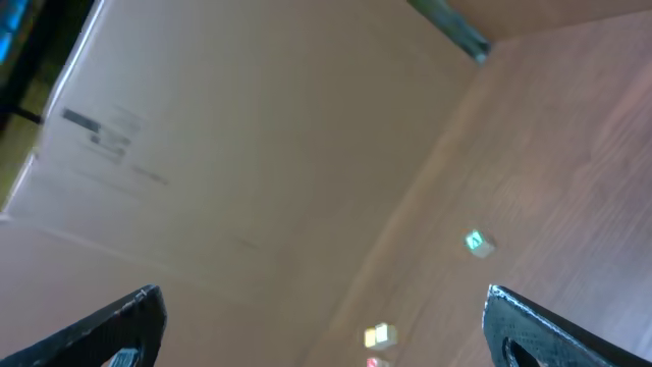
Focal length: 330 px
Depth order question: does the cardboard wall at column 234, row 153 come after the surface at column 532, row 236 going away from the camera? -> yes
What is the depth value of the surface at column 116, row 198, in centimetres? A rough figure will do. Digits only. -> 69
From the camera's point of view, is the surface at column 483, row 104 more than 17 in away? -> yes
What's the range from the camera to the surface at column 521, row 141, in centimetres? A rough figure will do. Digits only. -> 60
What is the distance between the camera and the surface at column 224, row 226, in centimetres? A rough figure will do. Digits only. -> 77
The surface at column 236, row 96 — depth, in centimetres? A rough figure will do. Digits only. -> 70
